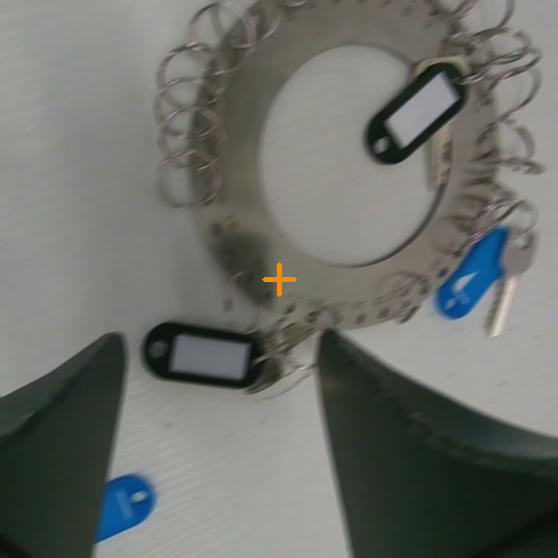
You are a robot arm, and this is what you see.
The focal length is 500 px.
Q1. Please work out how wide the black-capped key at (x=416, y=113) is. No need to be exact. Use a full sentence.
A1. The width of the black-capped key at (x=416, y=113) is 2 centimetres.

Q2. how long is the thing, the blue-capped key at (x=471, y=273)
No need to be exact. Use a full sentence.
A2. The estimate for the length of the blue-capped key at (x=471, y=273) is 5 centimetres.

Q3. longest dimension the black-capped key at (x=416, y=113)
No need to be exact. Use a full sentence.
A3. The maximum extent of the black-capped key at (x=416, y=113) is roughly 5 centimetres.

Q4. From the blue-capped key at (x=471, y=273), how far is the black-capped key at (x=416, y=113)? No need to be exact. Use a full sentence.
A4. Measured point to point, the blue-capped key at (x=471, y=273) and the black-capped key at (x=416, y=113) are 8 centimetres apart.

